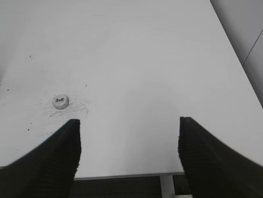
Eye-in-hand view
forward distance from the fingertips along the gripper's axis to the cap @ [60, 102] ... 0.254 m.
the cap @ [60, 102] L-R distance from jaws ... Left: 0.133 m.
